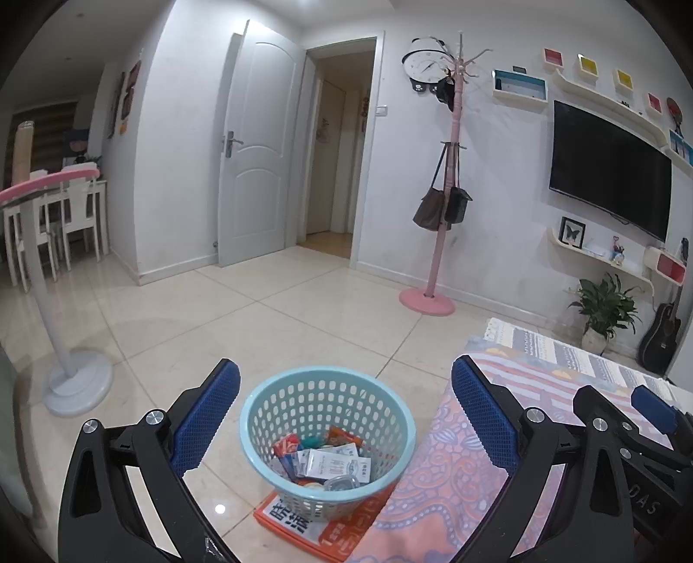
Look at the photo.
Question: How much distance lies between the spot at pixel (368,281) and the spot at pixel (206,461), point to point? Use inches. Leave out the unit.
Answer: 62.1

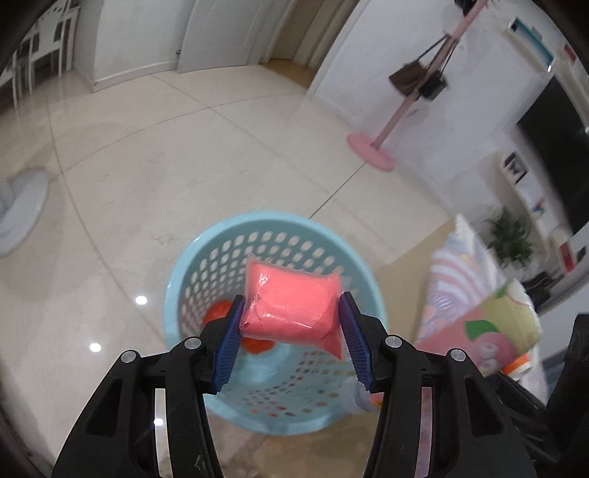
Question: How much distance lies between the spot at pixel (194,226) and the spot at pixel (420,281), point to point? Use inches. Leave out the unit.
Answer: 23.3

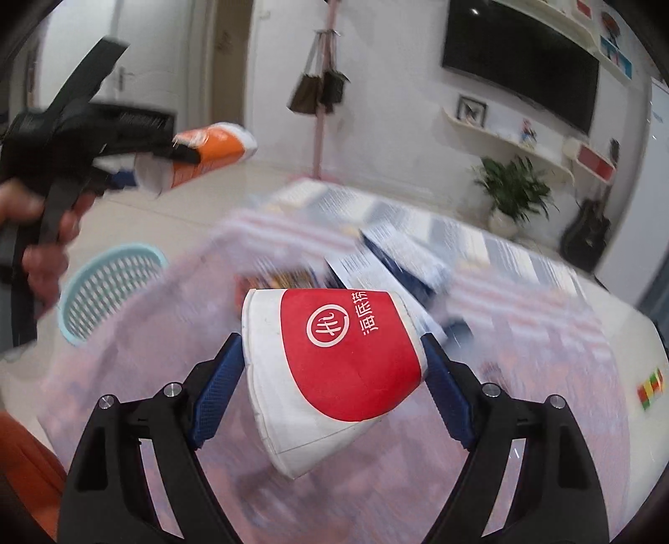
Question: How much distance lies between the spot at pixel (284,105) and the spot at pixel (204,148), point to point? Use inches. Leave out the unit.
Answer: 67.4

